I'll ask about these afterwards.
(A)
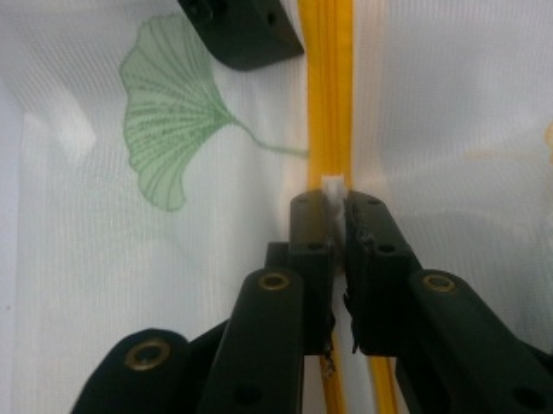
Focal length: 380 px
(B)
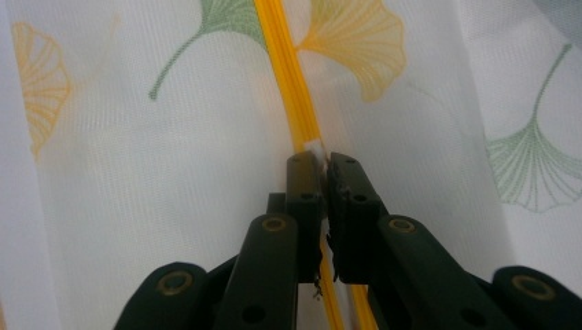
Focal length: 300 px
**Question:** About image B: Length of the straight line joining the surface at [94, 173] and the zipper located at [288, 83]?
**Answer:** The surface at [94, 173] and the zipper located at [288, 83] are 8 cm apart.

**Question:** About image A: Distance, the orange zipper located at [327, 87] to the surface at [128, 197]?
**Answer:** A straight line from the orange zipper located at [327, 87] to the surface at [128, 197] would be 6 cm long.

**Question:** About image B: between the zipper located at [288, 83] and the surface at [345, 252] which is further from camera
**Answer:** Comparing the zipper located at [288, 83] with the surface at [345, 252], the object at greater depth is the zipper located at [288, 83].

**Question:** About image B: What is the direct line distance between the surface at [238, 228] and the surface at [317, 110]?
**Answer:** The straight-line distance between the surface at [238, 228] and the surface at [317, 110] is 5 cm.

